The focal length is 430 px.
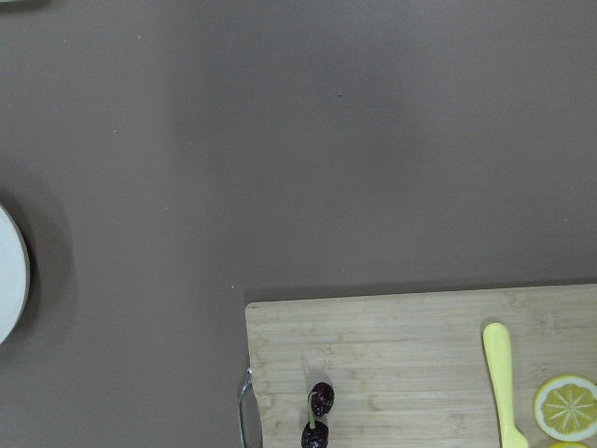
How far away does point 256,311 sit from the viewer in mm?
404

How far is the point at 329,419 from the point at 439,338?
0.13 metres

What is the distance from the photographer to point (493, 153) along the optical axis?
38.1 centimetres

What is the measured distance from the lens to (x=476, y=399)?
0.38m

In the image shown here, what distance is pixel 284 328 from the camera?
0.40m

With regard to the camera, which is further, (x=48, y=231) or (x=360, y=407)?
(x=48, y=231)

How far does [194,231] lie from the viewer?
16.72 inches

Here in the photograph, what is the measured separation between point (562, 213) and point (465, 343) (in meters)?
0.14

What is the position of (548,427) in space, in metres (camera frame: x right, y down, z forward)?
(0.215, 0.177, 0.371)

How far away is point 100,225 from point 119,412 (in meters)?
0.20

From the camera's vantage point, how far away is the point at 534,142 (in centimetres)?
37.6

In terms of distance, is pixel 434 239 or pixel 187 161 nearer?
pixel 434 239

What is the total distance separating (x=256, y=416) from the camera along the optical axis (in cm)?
42.5

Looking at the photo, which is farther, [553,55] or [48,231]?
[48,231]

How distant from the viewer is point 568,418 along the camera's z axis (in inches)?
14.50

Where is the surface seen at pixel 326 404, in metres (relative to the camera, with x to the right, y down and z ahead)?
(0.023, 0.160, 0.380)

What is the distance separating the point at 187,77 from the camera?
0.42m

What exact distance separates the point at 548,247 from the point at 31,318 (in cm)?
51.5

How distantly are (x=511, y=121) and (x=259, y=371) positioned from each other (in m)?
0.32

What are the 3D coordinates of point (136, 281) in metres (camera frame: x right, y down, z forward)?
(-0.165, 0.059, 0.436)

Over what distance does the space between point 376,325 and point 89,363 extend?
0.983 ft
